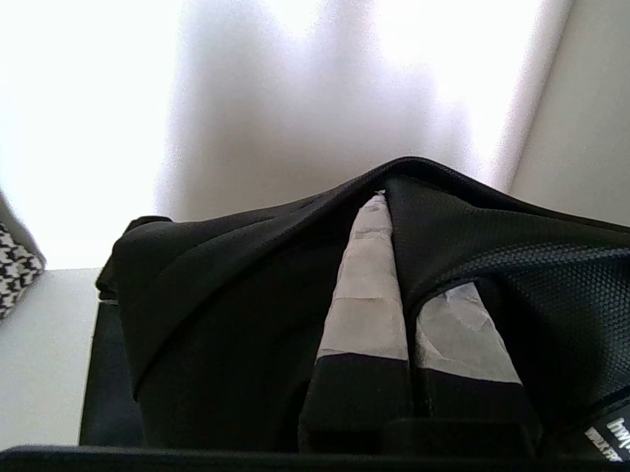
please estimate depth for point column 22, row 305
around 470 mm

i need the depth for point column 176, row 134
around 382 mm

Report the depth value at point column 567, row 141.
around 376 mm

